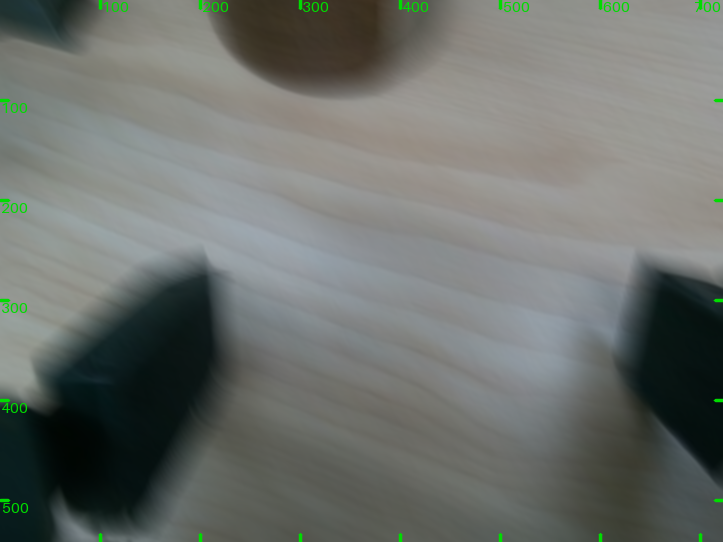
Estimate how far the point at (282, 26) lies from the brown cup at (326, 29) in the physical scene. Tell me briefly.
Approximately 1.1 centimetres.

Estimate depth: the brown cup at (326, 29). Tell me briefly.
It's about 11.9 centimetres away.

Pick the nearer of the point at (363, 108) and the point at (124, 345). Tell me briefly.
The nearer one is the point at (124, 345).

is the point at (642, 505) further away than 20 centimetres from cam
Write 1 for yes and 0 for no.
0

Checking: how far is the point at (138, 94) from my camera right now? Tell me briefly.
That's 13.8 centimetres.

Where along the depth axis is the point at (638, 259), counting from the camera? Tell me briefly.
It's roughly 11.1 centimetres from the lens.

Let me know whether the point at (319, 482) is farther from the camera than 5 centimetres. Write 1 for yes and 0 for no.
1

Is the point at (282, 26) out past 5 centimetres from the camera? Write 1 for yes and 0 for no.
1

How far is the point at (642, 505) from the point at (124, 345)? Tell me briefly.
About 9.0 centimetres apart.

